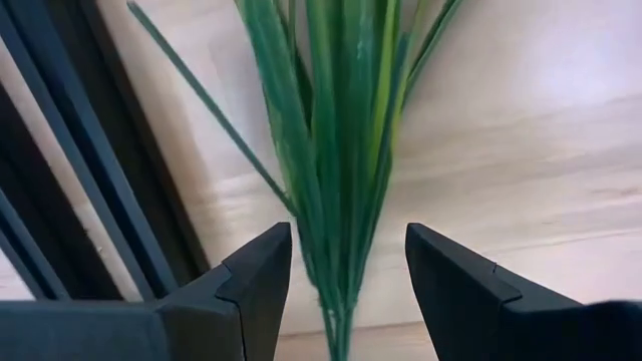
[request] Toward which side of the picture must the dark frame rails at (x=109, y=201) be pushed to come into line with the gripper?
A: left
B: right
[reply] B
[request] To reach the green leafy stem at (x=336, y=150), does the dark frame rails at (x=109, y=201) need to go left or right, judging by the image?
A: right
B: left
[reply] A
